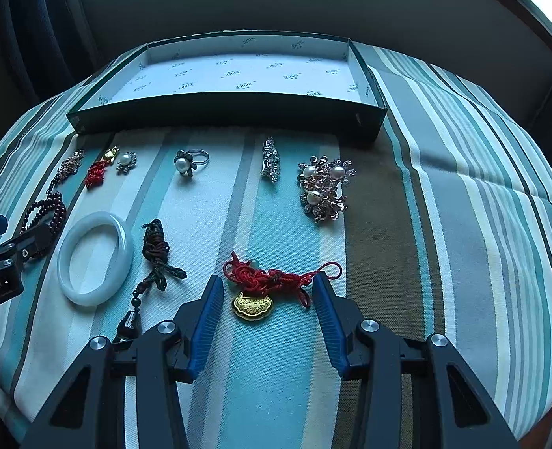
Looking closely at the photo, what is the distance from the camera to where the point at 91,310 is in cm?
11.4

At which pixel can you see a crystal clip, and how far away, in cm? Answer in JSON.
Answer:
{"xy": [270, 159], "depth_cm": 16.6}

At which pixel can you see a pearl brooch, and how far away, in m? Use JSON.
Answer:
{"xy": [321, 189], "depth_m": 0.148}

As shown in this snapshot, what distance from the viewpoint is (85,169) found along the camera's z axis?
0.580ft

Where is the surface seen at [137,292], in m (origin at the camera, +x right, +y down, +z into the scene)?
(-0.078, 0.039, 0.116)

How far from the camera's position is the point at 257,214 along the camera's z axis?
152mm

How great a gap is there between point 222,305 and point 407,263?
0.113m

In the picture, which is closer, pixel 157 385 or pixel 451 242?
pixel 157 385

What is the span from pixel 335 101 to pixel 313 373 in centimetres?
18.0

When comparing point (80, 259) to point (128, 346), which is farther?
point (80, 259)

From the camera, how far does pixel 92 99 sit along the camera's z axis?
0.685 ft

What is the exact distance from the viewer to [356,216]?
15.2 cm

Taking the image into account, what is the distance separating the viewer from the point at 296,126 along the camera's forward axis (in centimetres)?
19.0

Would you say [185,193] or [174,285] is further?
[185,193]

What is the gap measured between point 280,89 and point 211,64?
13.1 cm

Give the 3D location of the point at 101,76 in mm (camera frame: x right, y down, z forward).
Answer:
(-381, -325, 350)

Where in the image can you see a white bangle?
(125, 252)

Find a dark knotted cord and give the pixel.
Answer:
(155,248)

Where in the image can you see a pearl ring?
[185,163]

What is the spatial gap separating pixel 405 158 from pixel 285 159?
0.105 meters

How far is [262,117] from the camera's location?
0.610ft

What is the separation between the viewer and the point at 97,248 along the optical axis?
0.447 ft

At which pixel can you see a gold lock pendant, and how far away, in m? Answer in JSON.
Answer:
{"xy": [254, 304], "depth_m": 0.119}
